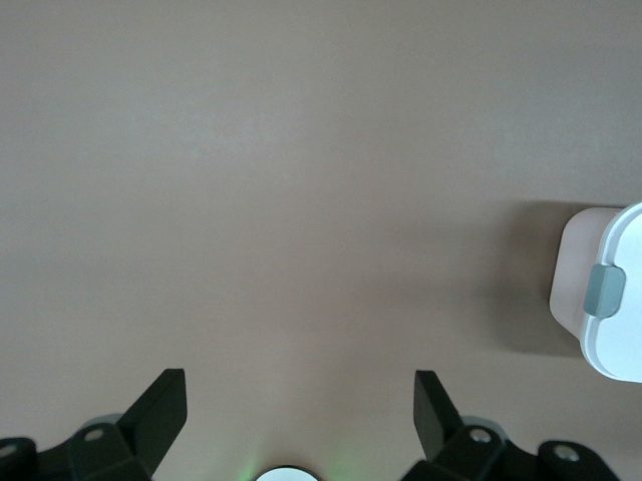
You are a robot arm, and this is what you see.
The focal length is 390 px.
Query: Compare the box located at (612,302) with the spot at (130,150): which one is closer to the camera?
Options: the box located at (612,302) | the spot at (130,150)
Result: the box located at (612,302)
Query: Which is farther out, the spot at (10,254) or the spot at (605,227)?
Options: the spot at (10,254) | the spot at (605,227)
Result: the spot at (10,254)
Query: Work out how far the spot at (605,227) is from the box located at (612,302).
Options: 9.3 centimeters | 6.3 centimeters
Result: 9.3 centimeters
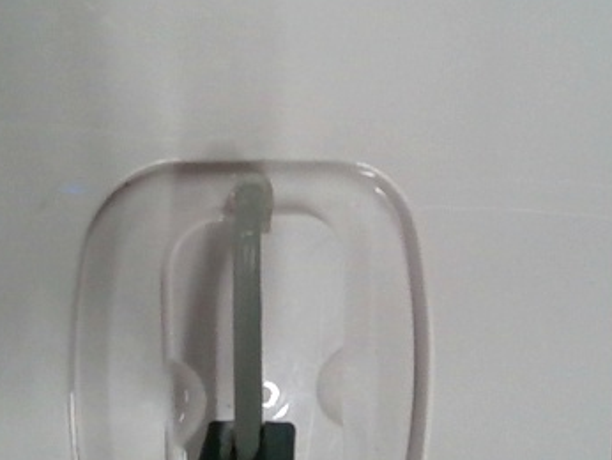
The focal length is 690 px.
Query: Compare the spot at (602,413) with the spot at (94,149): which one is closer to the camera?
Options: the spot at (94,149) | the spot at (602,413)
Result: the spot at (94,149)
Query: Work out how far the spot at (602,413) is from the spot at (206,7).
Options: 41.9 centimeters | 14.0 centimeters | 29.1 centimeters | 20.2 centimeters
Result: 20.2 centimeters
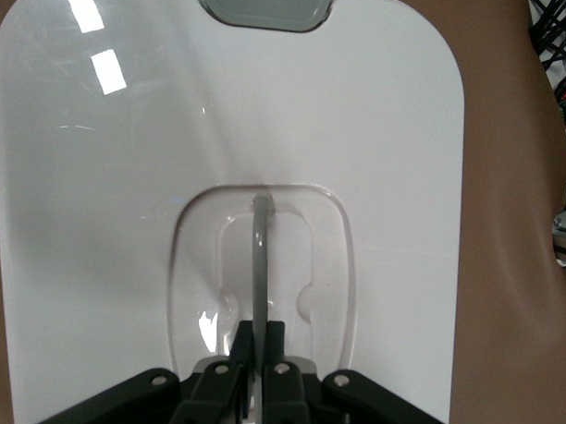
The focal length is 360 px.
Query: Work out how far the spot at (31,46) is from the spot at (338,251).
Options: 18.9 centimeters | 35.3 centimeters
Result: 18.9 centimeters
